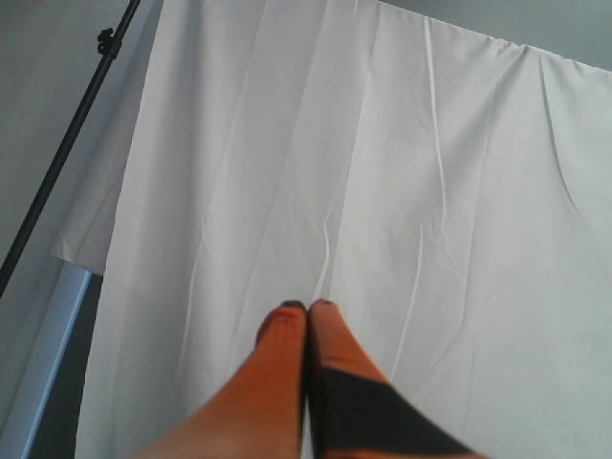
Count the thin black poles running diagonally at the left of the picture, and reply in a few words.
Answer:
One black pole.
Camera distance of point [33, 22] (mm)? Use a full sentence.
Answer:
The picture puts point [33, 22] at a depth of 830 millimeters.
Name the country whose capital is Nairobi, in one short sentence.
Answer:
Nairobi is the capital of Kenya.
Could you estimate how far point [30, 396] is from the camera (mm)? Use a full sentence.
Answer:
The distance from the camera to point [30, 396] is 777 millimeters.
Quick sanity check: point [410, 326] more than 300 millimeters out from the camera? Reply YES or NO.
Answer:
YES
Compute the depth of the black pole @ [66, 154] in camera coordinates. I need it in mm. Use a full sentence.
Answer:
The distance from the camera to the black pole @ [66, 154] comes out to 641 millimeters.
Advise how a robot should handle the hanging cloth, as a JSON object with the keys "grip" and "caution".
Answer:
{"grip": "pinch a loose fold or edge gently", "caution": "move slowly and avoid pulling hard, so the cloth doesn't tear or come down"}
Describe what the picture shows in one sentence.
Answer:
A tall white cloth hangs in loose folds behind a blurry orange and dark gripper, with a thin black pole slanting along the left side.
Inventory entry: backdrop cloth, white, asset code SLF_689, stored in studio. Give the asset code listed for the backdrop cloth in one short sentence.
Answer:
The asset code is SLF_689.
